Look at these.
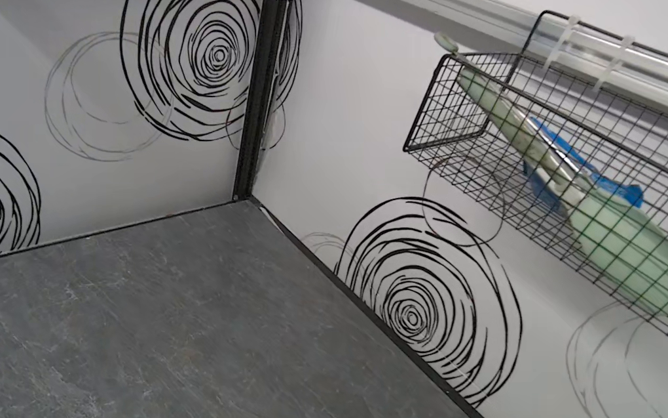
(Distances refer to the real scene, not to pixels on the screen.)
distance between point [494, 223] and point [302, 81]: 16 inches
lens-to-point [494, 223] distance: 24 inches
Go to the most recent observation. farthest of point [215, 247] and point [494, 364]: Point [215, 247]
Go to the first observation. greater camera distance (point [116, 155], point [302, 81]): Point [302, 81]
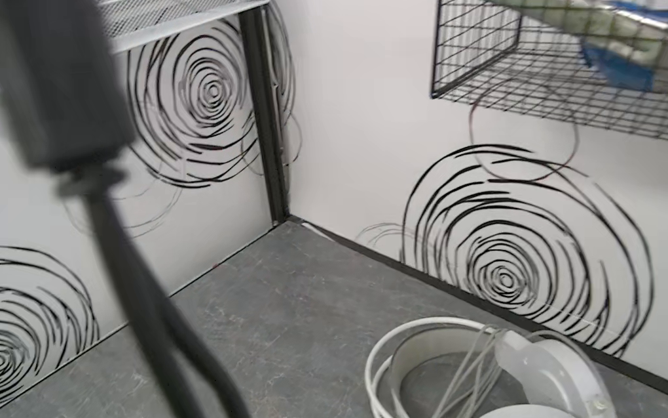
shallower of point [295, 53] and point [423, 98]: Point [423, 98]
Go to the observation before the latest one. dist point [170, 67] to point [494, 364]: 25 inches
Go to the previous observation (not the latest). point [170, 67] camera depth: 28 inches
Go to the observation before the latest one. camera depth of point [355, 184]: 30 inches
